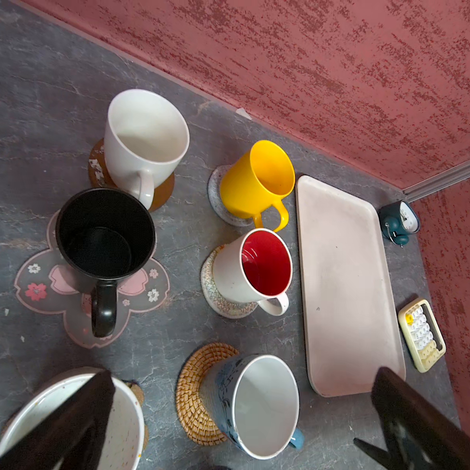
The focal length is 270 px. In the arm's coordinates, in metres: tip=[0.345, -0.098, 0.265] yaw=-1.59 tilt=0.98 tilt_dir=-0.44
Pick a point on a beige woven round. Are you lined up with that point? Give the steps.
Beige woven round: pixel (200, 428)
Going straight down, the gripper lands at: (119, 364)
Offset right in the image ≈ 0.100 m
Offset up in the image ≈ -0.067 m
Image right, in the arm's axes = (cos(yaw), sin(yaw)) = (cos(-1.59), sin(-1.59)) = (-0.019, -1.000)
Image up, in the arm's axes = (-sin(yaw), cos(yaw)) = (1.000, -0.019)
Move = offset right × image right + offset up × image up = 0.100 × (-0.019, -1.000) + (-0.067) × (1.000, -0.019) = (-0.069, -0.099) m
New position = tip + move = (0.345, -0.098) + (-0.069, -0.099) = (0.276, -0.197) m
Distance to move = √((-0.069)² + (-0.099)²) = 0.121 m
Lined up (within 0.02 m)? 0.121 ≥ 0.02, so no
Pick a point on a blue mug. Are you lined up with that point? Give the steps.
Blue mug: pixel (247, 389)
Going straight down, the gripper lands at: (119, 364)
Offset right in the image ≈ 0.151 m
Offset up in the image ≈ -0.030 m
Image right, in the arm's axes = (cos(yaw), sin(yaw)) = (cos(-1.59), sin(-1.59)) = (-0.019, -1.000)
Image up, in the arm's axes = (-sin(yaw), cos(yaw)) = (1.000, -0.019)
Move = offset right × image right + offset up × image up = 0.151 × (-0.019, -1.000) + (-0.030) × (1.000, -0.019) = (-0.033, -0.150) m
New position = tip + move = (0.345, -0.098) + (-0.033, -0.150) = (0.312, -0.248) m
Distance to move = √((-0.033)² + (-0.150)²) = 0.154 m
Lined up (within 0.02 m)? 0.154 ≥ 0.02, so no
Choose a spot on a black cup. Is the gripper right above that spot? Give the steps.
Black cup: pixel (106, 239)
Going straight down, the gripper lands at: (119, 364)
Offset right in the image ≈ -0.037 m
Offset up in the image ≈ 0.129 m
Image right, in the arm's axes = (cos(yaw), sin(yaw)) = (cos(-1.59), sin(-1.59)) = (-0.019, -1.000)
Image up, in the arm's axes = (-sin(yaw), cos(yaw)) = (1.000, -0.019)
Move = offset right × image right + offset up × image up = -0.037 × (-0.019, -1.000) + 0.129 × (1.000, -0.019) = (0.130, 0.035) m
New position = tip + move = (0.345, -0.098) + (0.130, 0.035) = (0.475, -0.063) m
Distance to move = √(0.130² + 0.035²) = 0.135 m
Lined up (within 0.02 m)? 0.135 ≥ 0.02, so no
